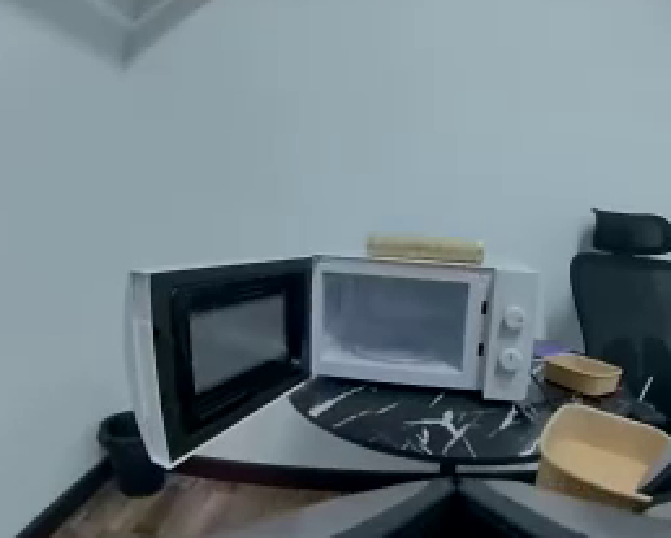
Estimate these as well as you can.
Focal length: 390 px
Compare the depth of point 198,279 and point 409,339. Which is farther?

It's point 409,339.

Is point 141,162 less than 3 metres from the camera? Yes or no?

Yes

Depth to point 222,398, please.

I'd say 0.56 metres.

